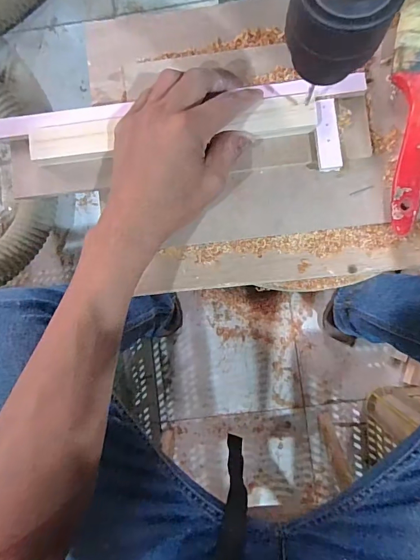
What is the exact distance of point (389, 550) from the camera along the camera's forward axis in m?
0.34

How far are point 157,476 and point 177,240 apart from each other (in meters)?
0.22

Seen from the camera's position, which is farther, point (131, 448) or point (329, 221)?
point (131, 448)

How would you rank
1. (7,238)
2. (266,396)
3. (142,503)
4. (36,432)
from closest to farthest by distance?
(36,432) → (142,503) → (7,238) → (266,396)

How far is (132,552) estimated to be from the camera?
1.138 ft

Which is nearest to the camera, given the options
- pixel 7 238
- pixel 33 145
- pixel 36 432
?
pixel 36 432

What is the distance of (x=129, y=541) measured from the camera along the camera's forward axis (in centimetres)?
34.8

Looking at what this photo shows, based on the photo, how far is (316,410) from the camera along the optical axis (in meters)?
0.78

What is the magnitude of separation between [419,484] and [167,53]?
430mm

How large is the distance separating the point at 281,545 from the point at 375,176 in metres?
0.35

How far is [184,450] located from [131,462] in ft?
1.54

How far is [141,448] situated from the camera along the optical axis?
0.36m

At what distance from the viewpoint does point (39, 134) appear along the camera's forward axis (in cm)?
30.6

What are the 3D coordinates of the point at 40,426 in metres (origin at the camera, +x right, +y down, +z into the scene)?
(-0.110, 0.095, 0.256)

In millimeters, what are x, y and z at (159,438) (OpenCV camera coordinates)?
(-101, 319, 791)

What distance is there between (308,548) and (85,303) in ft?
1.02

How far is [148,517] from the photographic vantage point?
359 millimetres

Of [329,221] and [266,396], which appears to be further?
[266,396]

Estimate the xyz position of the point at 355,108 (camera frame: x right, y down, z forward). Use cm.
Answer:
(11.9, -14.1, 30.4)

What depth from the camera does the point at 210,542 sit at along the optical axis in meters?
0.37

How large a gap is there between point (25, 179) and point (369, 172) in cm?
28.5

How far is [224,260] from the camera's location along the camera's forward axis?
1.055 feet

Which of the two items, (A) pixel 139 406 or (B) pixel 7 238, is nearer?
(B) pixel 7 238
